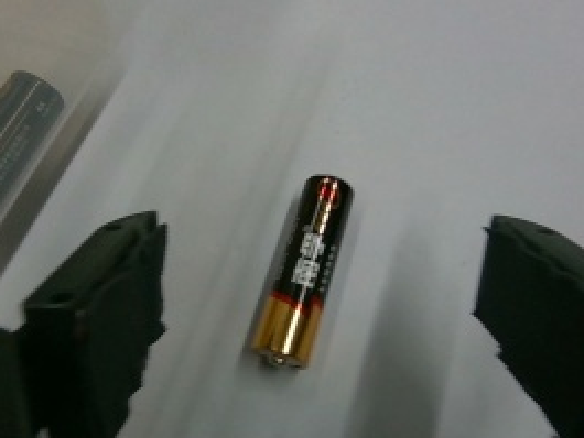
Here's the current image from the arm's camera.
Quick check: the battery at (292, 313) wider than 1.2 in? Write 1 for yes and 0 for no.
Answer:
0
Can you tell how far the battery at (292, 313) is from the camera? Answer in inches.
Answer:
Somewhere near 4.5 in.
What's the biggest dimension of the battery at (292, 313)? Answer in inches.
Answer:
Looks like 2.0 in.
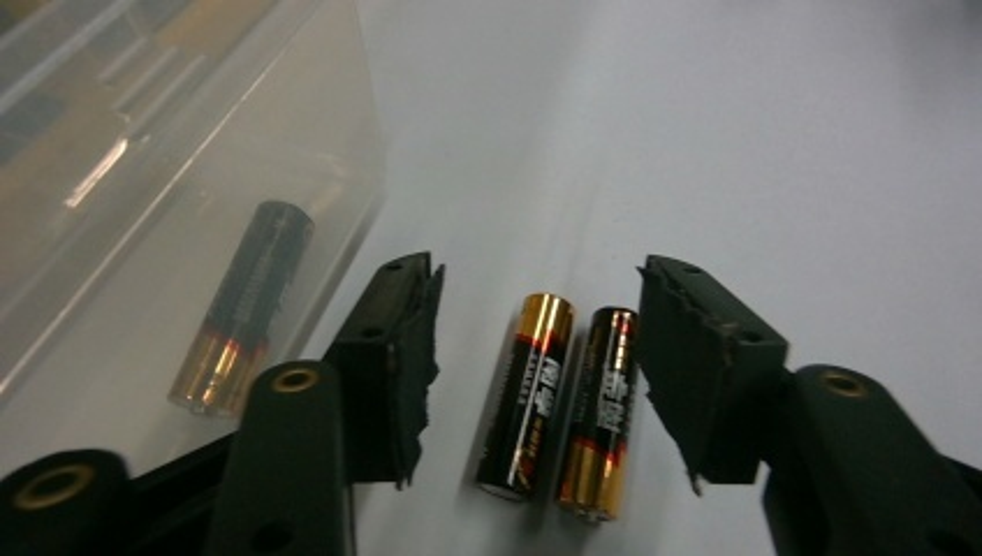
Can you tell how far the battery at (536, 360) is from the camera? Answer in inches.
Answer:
Somewhere near 4.7 in.
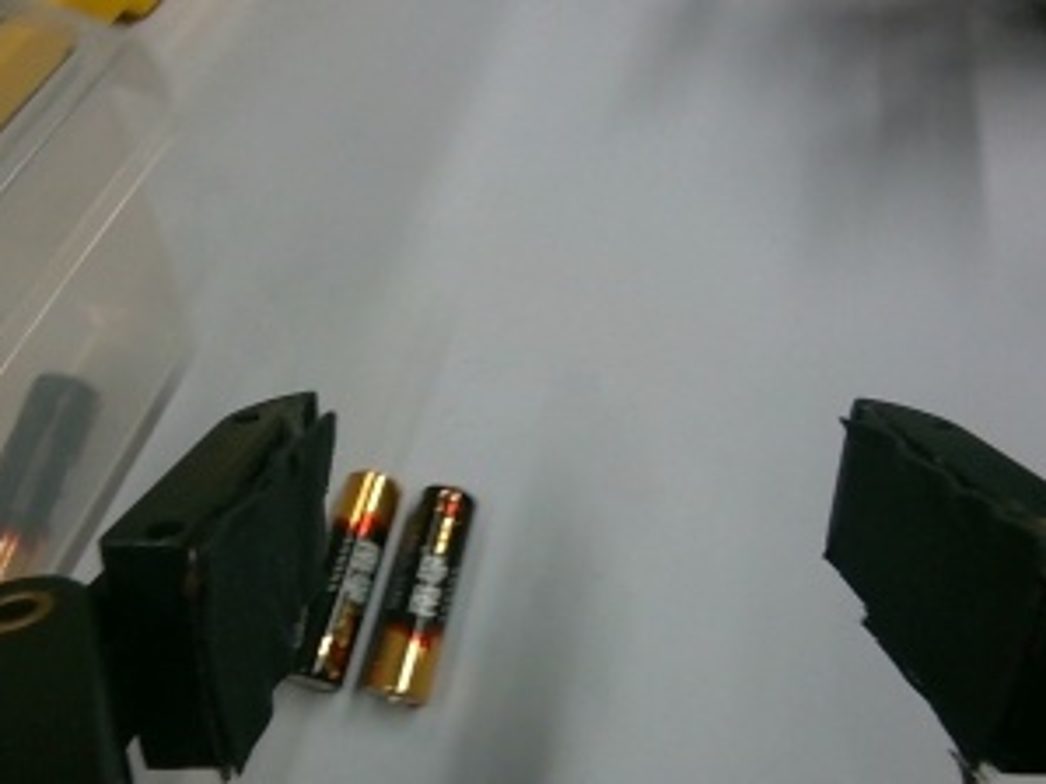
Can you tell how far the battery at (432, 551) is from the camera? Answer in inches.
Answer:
Somewhere near 6.8 in.
